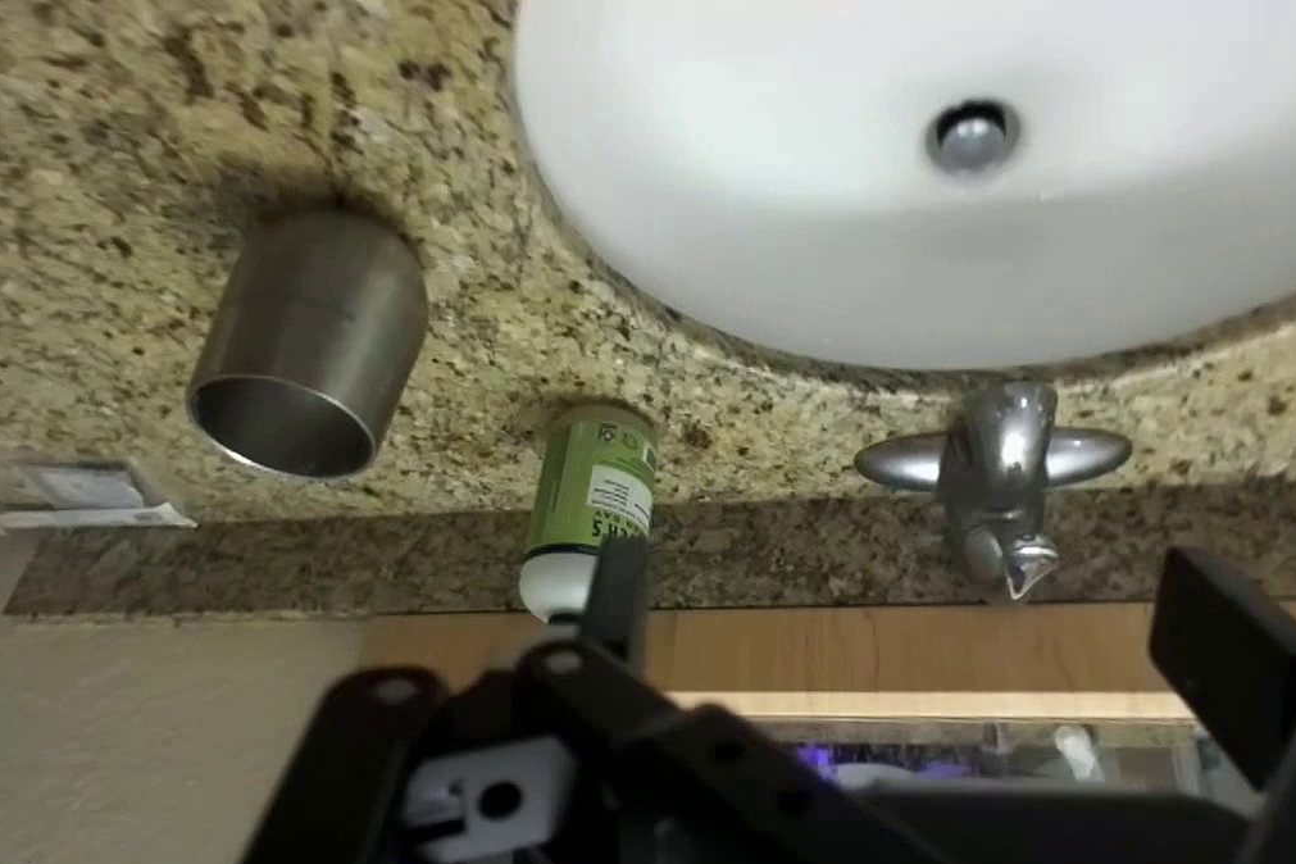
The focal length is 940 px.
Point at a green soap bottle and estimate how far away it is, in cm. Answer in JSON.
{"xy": [595, 500], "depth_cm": 52.4}
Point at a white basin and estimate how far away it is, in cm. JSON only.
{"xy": [1005, 281], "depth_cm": 49.1}
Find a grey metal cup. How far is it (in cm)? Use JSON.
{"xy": [326, 319], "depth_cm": 40.0}
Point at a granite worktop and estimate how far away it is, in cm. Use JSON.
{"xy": [480, 385], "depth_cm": 56.2}
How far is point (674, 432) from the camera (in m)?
0.585
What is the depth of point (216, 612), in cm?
69.4
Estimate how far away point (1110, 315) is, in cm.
50.5
